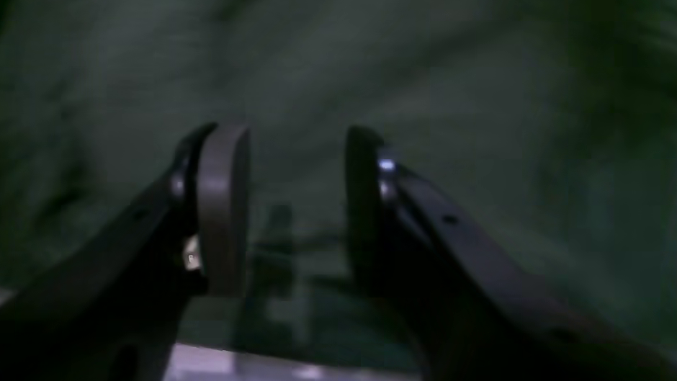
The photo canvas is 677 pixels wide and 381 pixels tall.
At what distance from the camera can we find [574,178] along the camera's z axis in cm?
19.7

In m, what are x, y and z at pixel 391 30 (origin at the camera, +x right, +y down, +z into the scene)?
(0.025, -0.078, 0.197)

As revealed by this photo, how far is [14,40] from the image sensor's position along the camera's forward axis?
0.207 meters

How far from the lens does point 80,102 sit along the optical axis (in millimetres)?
202

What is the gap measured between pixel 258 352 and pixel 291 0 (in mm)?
185

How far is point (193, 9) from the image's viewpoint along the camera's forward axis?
20.1 cm

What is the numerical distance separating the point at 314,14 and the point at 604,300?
0.193m

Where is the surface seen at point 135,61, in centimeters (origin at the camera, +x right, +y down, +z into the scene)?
(-11.0, -7.0, 20.2)

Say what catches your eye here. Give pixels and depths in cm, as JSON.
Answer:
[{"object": "cloth", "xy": [335, 37], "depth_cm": 19.8}]

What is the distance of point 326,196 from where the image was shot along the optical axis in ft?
0.671

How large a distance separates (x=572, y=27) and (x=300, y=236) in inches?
6.38

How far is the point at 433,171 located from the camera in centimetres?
19.6

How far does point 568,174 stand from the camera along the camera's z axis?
197 mm

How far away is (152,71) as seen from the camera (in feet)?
0.665

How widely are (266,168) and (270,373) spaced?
11.0cm
